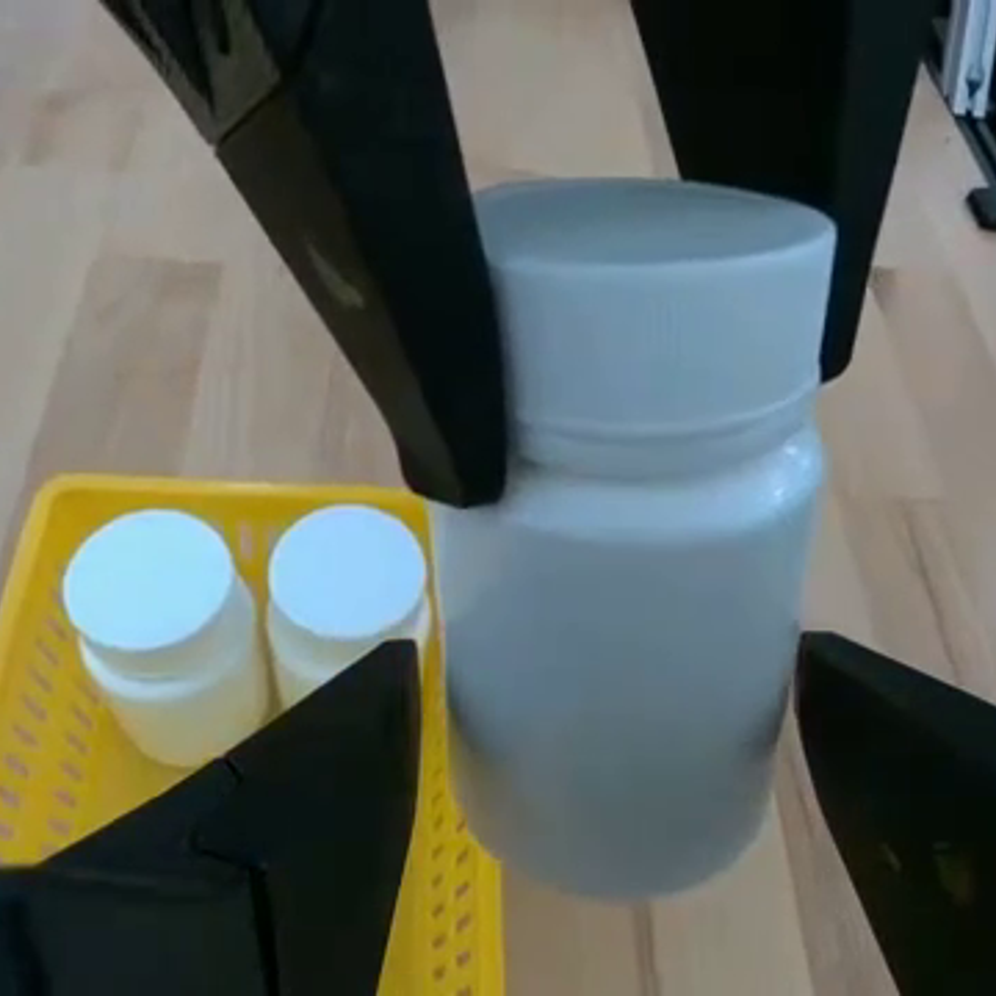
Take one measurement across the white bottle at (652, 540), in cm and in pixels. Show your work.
True size ≈ 3.4 cm
Edge pixels: (435, 509), (802, 562)
Size in pixels = sqrt((802 - 435)^2 + (562 - 509)^2) = 371 px
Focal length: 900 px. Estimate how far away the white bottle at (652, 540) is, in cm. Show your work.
Distance from the camera = focal length * true size / size in pixels = 900 * 3.4 / 371 = 8.2 cm
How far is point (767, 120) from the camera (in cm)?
8.7
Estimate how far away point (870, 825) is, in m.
0.088
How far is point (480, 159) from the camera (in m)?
0.417
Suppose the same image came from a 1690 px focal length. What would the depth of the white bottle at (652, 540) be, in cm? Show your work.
Distance from the camera = focal length * true size / size in pixels = 1690 * 3.4 / 371 = 15.5 cm
